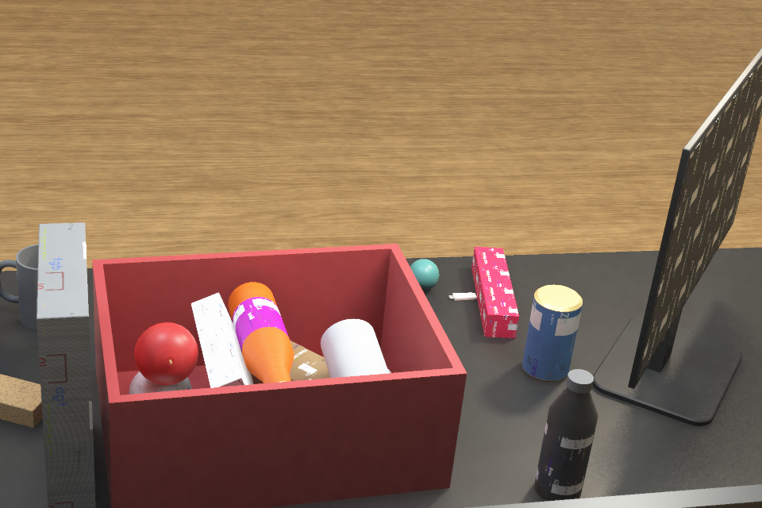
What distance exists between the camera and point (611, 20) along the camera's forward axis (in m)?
5.012

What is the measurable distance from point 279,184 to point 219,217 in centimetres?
26.5

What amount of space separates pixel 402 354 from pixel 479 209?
1877 millimetres

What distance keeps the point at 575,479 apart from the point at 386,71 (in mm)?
2991

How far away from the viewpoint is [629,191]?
3.634 metres

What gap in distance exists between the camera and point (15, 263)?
168.5 cm

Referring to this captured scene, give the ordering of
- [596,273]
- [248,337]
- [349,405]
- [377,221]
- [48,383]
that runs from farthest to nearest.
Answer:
[377,221] → [596,273] → [248,337] → [349,405] → [48,383]

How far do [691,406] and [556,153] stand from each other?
2228 mm

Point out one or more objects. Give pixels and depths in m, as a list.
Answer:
- plug [463,296]: 1.865 m
- box [494,293]: 1.814 m

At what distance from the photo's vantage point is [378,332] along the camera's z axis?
5.584ft

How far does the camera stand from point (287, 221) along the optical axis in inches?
129.49

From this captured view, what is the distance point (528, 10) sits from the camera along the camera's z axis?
5024 mm

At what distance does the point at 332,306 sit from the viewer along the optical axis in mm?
1661

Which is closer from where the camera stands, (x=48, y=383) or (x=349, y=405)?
(x=48, y=383)

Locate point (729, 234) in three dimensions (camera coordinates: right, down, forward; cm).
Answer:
(98.0, -5.5, 345.2)

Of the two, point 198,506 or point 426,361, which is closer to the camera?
point 198,506

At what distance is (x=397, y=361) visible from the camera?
1637 mm

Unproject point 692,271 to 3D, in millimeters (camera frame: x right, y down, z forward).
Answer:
(413, 23, 1629)
